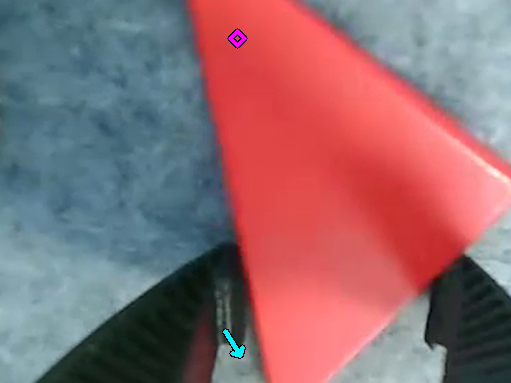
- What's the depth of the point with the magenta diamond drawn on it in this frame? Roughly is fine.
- 9 cm
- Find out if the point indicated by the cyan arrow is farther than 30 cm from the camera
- nope
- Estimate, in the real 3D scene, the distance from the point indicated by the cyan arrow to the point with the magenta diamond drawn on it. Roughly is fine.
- 7 cm
